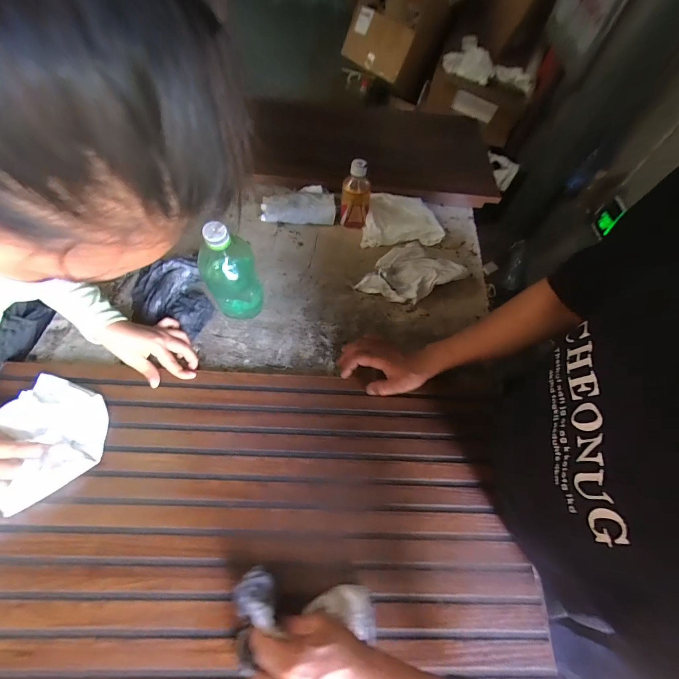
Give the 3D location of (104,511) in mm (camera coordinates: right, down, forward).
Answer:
(-299, 218, 391)

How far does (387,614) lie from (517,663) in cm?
15.5

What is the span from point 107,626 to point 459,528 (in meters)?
0.43

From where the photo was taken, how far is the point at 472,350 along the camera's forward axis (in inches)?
17.66

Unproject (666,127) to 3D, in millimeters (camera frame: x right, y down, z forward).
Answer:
(1460, -945, 1374)

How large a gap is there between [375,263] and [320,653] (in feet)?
1.93

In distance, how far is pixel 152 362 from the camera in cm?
47.4

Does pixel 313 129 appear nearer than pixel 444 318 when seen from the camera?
No

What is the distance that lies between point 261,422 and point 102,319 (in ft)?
0.88

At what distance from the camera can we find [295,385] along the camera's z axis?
0.49m

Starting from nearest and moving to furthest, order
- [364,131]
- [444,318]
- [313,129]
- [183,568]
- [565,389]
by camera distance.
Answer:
[565,389], [183,568], [444,318], [313,129], [364,131]

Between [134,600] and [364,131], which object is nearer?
[134,600]

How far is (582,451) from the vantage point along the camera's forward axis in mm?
239

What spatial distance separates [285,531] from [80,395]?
35.1 cm

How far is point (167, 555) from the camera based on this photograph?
0.37m

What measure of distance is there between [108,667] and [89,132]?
49.6 centimetres

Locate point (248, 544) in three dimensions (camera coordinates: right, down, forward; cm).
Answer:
(-11.4, 25.7, 38.6)

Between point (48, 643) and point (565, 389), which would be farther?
point (48, 643)

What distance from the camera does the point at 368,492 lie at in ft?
1.39

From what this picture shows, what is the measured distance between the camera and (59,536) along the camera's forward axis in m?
0.38

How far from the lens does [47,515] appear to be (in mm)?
386

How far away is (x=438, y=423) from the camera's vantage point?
47.8 cm

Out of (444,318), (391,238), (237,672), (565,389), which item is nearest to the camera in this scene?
(565,389)
